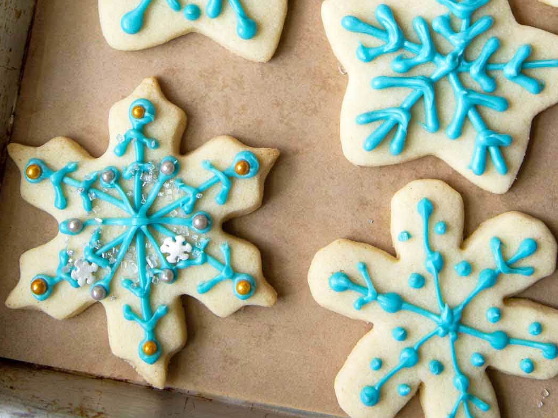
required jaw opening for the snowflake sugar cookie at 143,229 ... 0.08 meters
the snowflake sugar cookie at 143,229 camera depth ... 0.35 meters
